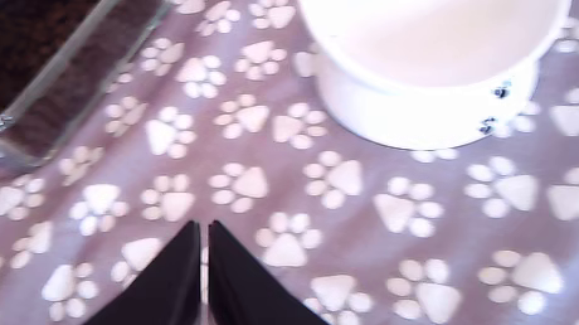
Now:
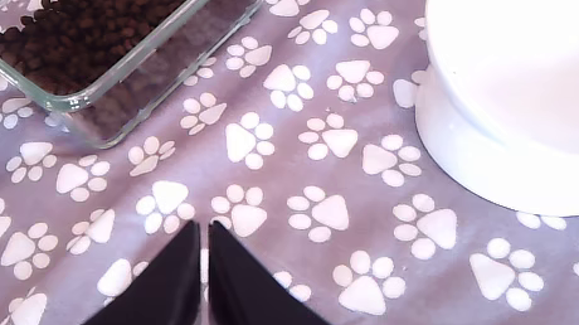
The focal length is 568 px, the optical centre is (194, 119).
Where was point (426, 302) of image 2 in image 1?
[342, 249]
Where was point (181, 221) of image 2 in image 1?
[116, 218]
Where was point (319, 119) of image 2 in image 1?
[231, 101]
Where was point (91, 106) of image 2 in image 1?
[15, 125]
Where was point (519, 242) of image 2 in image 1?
[416, 177]
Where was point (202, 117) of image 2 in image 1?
[125, 120]
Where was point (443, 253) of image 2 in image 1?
[351, 200]
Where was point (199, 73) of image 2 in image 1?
[119, 80]
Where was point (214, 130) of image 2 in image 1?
[136, 129]
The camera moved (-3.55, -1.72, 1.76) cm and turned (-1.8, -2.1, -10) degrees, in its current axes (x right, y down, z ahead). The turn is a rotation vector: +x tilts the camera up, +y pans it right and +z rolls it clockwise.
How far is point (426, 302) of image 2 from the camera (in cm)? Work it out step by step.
Same point in image 1: (342, 249)
Lens distortion: small
Corrected for the turn = (342, 249) rotated by (1.8, 2.1, 10) degrees = (340, 257)
Parallax in x = 340 − 426 = -86 px
Pixels from centre = 340 − 194 = 146 px
Depth = (focal length × move right − pixels from centre × move ahead) / parallax = (568 × (-3.55) − 146 × 1.76) / (-86) = (-2016.4 − 256.96) / (-86) = -2273.36 / (-86) = 26.4 cm
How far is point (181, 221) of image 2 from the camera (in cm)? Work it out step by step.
Same point in image 1: (116, 218)
Lens distortion: small
Corrected for the turn = (116, 218) rotated by (1.8, 2.1, 10) degrees = (123, 186)
Parallax in x = 123 − 181 = -58 px
Pixels from centre = 123 − 194 = -71 px
Depth = (focal length × move right − pixels from centre × move ahead) / parallax = (568 × (-3.55) − (-71) × 1.76) / (-58) = (-2016.4 − (-124.96)) / (-58) = -1891.44 / (-58) = 32.6 cm
